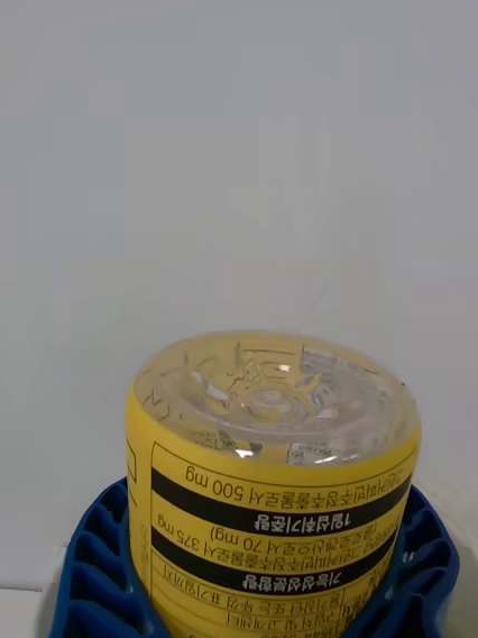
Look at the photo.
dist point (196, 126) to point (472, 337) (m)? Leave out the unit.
0.265
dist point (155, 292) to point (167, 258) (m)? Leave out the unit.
0.032
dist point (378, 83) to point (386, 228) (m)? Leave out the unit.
0.095
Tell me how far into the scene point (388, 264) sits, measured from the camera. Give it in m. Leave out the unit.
0.331
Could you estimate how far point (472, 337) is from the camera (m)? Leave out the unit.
0.343
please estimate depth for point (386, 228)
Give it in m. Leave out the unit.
0.321
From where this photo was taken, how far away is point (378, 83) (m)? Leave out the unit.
0.293
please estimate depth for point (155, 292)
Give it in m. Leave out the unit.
0.375
